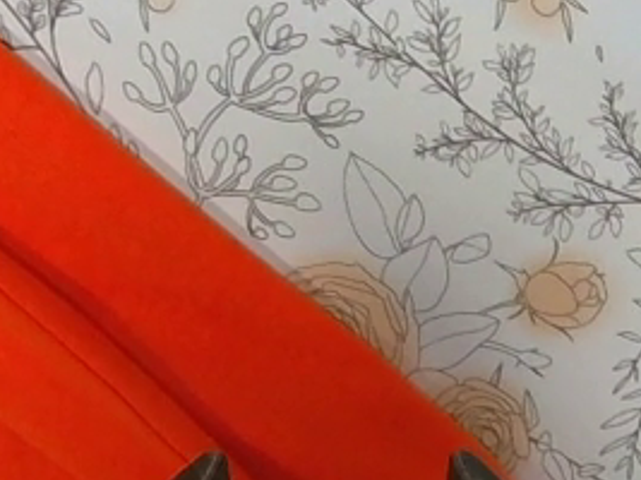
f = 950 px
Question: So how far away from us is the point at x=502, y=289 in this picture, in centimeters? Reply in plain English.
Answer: The point at x=502, y=289 is at a depth of 22 centimeters.

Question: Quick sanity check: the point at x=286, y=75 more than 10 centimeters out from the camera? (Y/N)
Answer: Y

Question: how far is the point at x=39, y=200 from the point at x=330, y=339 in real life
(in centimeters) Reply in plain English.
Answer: The segment joining the point at x=330, y=339 and the point at x=39, y=200 has a length of 8 centimeters.

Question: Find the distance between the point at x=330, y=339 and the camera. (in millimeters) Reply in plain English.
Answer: Relative to the camera, the point at x=330, y=339 sits at a depth of 222 millimeters.

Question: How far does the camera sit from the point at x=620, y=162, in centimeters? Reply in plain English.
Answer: The point at x=620, y=162 has a depth from the camera of 22 centimeters.

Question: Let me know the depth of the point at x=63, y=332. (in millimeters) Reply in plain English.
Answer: The range from the camera to the point at x=63, y=332 is 221 millimeters.

